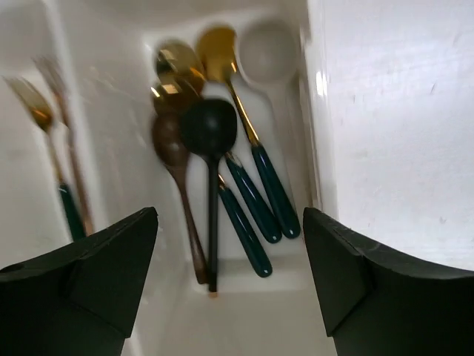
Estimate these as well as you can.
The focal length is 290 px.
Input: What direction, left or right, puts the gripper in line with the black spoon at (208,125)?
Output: Left
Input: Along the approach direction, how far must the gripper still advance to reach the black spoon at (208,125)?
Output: 8 cm
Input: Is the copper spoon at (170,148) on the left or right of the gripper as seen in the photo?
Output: Left
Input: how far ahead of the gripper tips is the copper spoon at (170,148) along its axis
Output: 8 cm
